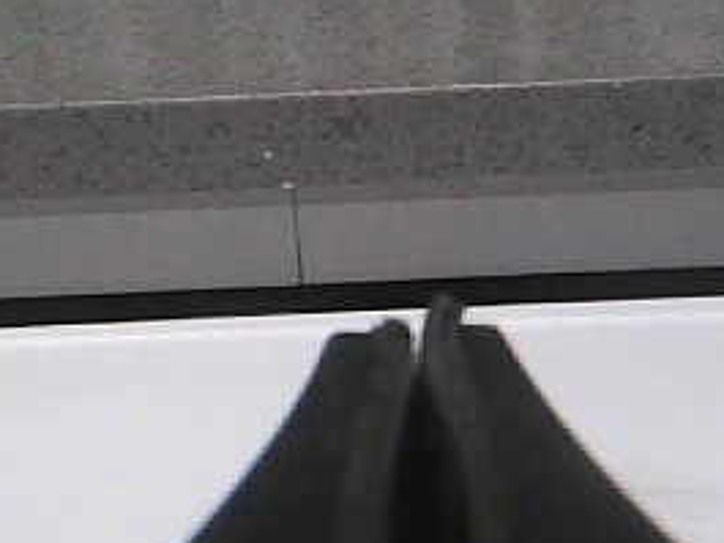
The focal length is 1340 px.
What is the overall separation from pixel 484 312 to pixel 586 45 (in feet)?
0.381

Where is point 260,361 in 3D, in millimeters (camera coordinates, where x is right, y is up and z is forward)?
(-38, -34, 521)

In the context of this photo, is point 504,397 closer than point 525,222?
Yes

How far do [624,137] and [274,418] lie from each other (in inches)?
6.58

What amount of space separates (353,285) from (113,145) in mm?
114

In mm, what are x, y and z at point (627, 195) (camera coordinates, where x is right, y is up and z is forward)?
(104, 30, 524)

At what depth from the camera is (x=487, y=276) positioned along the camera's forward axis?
21.76 inches

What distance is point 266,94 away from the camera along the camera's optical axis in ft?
1.666

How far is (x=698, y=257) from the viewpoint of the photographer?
21.33 inches

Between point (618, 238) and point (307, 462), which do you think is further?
point (618, 238)

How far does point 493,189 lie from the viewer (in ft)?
1.721

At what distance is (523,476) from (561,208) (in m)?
0.444

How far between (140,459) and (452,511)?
15.08 inches

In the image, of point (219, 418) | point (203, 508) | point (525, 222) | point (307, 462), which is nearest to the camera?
point (307, 462)

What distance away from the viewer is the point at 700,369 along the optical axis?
1.619ft

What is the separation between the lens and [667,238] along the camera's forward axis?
0.537 m

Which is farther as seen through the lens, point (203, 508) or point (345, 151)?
point (345, 151)

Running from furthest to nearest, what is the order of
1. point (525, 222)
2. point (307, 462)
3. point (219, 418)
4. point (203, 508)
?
point (525, 222) > point (219, 418) > point (203, 508) > point (307, 462)

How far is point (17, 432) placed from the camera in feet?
1.603

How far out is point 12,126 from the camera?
0.514 m

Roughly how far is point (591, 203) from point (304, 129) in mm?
117

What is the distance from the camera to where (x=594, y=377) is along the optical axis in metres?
0.496

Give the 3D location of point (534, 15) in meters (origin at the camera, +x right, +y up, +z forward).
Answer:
(0.076, 0.113, 0.580)
